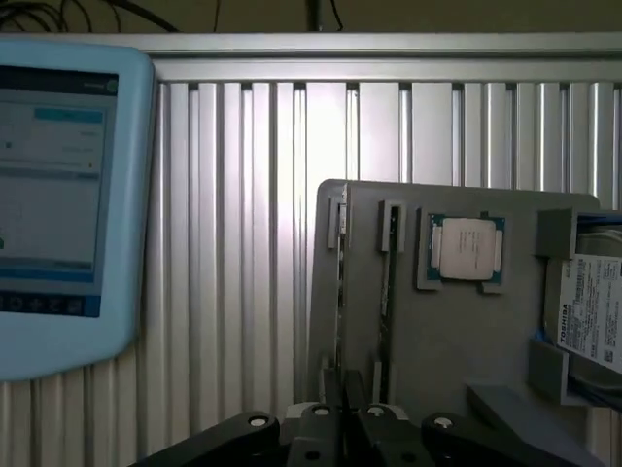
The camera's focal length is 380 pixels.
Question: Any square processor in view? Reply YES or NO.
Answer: YES

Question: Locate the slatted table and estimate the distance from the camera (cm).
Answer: 232,243, 29.0 cm

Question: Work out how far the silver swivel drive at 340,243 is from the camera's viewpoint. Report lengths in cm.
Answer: no silver swivel drive in view

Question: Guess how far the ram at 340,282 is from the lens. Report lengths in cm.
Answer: 27.6 cm

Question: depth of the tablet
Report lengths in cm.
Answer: 25.8 cm

